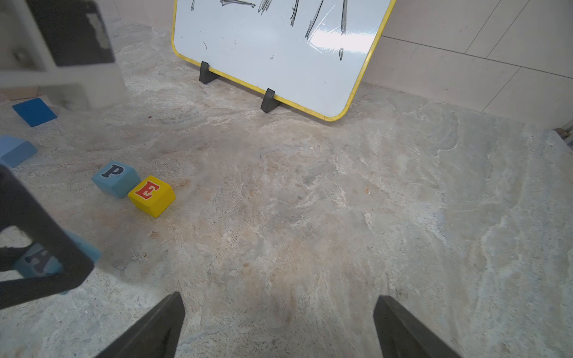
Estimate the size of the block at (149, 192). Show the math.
True span ≈ 3.5 cm
Edge pixels: (140, 183), (165, 208)
Span in pixels = sqrt((165 - 140)^2 + (208 - 183)^2) = 35 px
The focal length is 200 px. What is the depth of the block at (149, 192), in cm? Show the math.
Depth = focal length * true span / span in pixels = 200 * 3.5 / 35 = 20.0 cm
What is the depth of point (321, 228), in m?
0.217
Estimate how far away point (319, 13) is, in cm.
27.5
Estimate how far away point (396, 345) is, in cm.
8.0
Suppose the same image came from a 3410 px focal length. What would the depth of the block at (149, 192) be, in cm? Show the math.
Depth = focal length * true span / span in pixels = 3410 * 3.5 / 35 = 341.0 cm
